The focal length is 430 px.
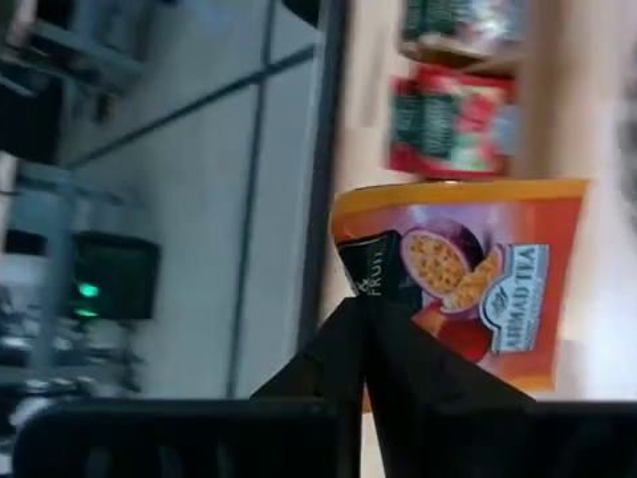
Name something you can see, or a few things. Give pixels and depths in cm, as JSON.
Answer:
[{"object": "dark label", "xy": [380, 282], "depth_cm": 10.6}, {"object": "orange tea sachet", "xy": [463, 287], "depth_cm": 10.6}]

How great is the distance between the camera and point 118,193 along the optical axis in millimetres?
3436

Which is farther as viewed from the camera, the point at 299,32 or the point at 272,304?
the point at 299,32

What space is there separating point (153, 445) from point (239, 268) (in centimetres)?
217.1

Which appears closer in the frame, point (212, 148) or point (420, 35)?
point (420, 35)

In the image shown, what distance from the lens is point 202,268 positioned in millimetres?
2445

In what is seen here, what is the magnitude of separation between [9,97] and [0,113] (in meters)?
0.133

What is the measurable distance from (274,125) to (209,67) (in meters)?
0.971

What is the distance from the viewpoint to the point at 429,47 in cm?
28.4

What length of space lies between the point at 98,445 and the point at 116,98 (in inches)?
167.10

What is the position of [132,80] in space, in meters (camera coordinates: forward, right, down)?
(3.634, -1.565, -1.332)

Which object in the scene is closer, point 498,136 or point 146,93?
point 498,136

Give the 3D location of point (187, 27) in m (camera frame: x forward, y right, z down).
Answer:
(3.140, -0.949, -1.538)

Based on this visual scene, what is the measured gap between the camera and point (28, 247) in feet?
9.435

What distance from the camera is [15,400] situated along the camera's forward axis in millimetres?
2635

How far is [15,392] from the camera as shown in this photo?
8.649 ft

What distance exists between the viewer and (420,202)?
0.103 meters

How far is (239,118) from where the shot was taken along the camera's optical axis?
241.6 centimetres
